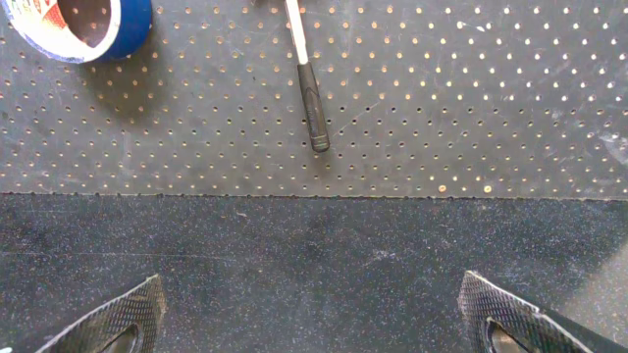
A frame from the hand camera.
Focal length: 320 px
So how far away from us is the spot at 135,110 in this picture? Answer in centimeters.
33.1 centimeters
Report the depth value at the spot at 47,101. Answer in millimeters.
329 millimeters
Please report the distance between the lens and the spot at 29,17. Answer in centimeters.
25.0 centimeters
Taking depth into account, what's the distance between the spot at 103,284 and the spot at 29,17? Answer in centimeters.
22.2 centimeters
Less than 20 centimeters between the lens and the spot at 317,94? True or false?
false
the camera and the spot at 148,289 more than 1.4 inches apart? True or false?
true
